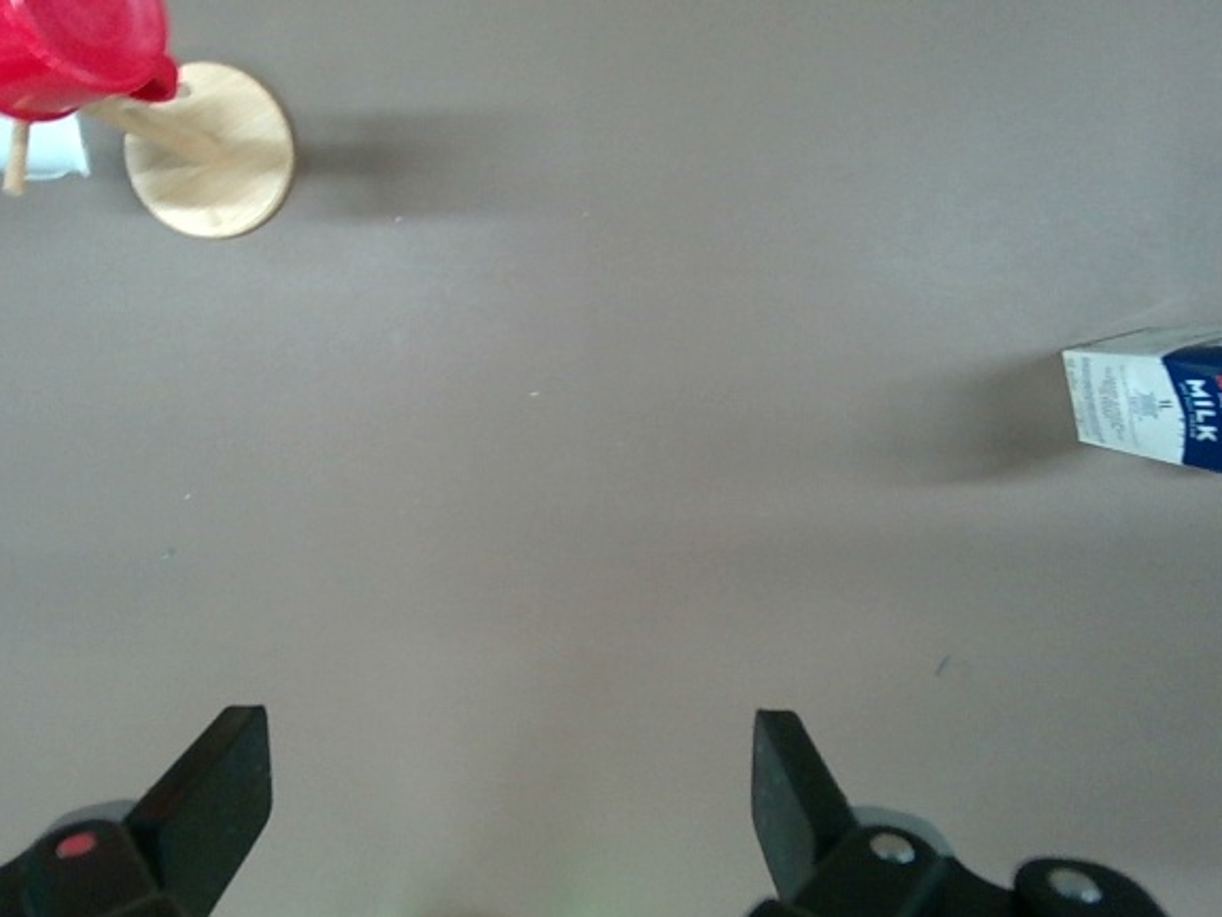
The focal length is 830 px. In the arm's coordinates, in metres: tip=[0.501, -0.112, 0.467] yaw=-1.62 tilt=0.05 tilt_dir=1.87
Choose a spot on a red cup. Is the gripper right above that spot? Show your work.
Red cup: at (43, 24)
Where the gripper would land: (577, 466)
Gap right in the image ≈ -0.202 m
Gap up in the image ≈ 0.218 m
Image right, in the arm's axes = (cos(yaw), sin(yaw)) = (cos(-1.62), sin(-1.62)) = (-0.049, -0.999)
Image up, in the arm's axes = (-sin(yaw), cos(yaw)) = (0.999, -0.049)
Move = gap right × image right + gap up × image up = -0.202 × (-0.049, -0.999) + 0.218 × (0.999, -0.049) = (0.228, 0.191) m
New position = tip + move = (0.501, -0.112) + (0.228, 0.191) = (0.729, 0.079) m
Length of the move = √(0.228² + 0.191²) = 0.297 m
Lined up (within 0.02 m)? 0.297 ≥ 0.02, so no
